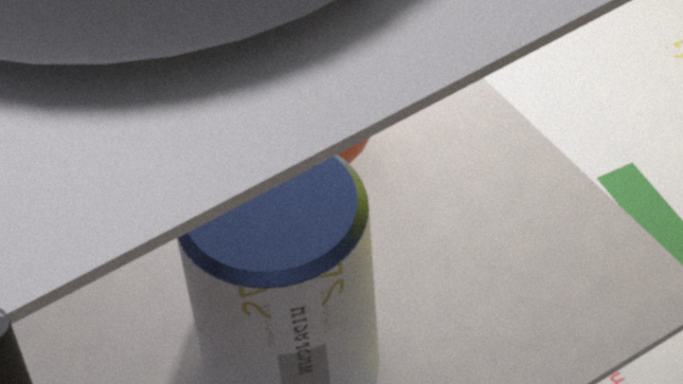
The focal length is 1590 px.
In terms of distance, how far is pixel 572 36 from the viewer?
1131mm

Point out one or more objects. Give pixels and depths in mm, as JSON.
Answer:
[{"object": "can", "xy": [288, 304], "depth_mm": 585}]

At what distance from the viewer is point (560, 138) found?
41.99 inches

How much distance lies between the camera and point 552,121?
1077 millimetres

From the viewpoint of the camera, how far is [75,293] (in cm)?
71.5

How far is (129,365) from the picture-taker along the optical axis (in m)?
0.69

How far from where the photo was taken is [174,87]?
1.594 ft

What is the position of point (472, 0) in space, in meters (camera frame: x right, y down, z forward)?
(0.042, -0.061, 0.504)

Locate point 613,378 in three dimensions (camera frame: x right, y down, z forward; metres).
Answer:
(0.161, 0.110, 0.936)

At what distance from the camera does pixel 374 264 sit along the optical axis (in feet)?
2.35

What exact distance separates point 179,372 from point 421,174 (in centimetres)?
15.4

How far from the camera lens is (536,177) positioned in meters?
0.74
